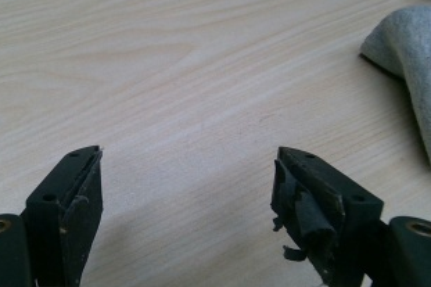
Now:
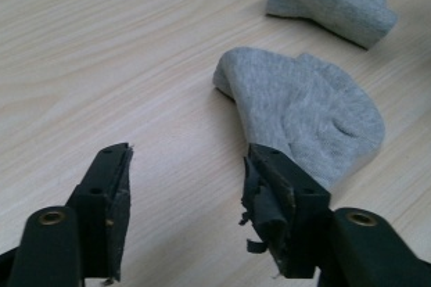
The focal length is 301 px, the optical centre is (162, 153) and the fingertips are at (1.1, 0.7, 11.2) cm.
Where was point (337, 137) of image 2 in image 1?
out of view
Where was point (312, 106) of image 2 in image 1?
out of view
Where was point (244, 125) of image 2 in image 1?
[414, 89]
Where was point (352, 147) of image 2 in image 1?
out of view
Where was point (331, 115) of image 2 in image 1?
out of view
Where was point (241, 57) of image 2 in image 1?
[418, 16]
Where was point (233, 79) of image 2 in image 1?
[406, 39]
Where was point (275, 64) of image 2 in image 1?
out of view
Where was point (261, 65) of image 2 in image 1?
out of view
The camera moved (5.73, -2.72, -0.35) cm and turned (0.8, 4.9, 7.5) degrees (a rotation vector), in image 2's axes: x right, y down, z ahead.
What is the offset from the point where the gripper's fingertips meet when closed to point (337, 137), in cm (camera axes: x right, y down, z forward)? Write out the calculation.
Match in image 1: out of view, so can't triangulate
Depth by eye ≈ 14.8 cm
Right of the camera = (x − centre x) × depth ÷ focal length = (337 − 162) × 14.8 ÷ 301 = 8.6 cm
Down from the camera = (y − centre y) × depth ÷ focal length = (137 − 153) × 14.8 ÷ 301 = -0.8 cm
Offset = (right, down, depth) − fingertips = (8.6, -0.8, 14.8) − (1.1, 0.7, 11.2) = (7.5, -1.5, 3.6) cm
Between the fingers? no
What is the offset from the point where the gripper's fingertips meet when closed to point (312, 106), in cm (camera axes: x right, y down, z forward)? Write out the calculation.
Match in image 1: out of view, so can't triangulate
Depth by eye ≈ 15.5 cm
Right of the camera = (x − centre x) × depth ÷ focal length = (312 − 162) × 15.5 ÷ 301 = 7.7 cm
Down from the camera = (y − centre y) × depth ÷ focal length = (106 − 153) × 15.5 ÷ 301 = -2.4 cm
Offset = (right, down, depth) − fingertips = (7.7, -2.4, 15.5) − (1.1, 0.7, 11.2) = (6.6, -3.1, 4.3) cm
Between the fingers? no
